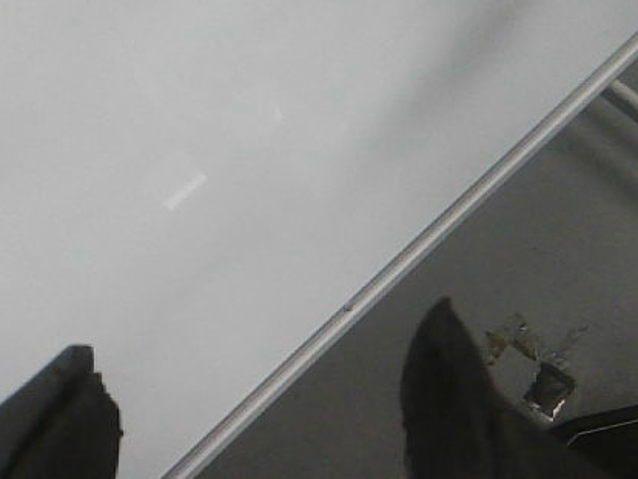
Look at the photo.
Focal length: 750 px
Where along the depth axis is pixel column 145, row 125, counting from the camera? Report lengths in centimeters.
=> ~32.2 cm
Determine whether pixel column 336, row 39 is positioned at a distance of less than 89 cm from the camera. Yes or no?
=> Yes
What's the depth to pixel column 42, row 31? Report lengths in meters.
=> ~0.279 m
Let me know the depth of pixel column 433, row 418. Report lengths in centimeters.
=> ~11.4 cm
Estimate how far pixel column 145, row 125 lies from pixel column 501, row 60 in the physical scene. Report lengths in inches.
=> ~8.7 in
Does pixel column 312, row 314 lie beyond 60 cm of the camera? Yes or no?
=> No
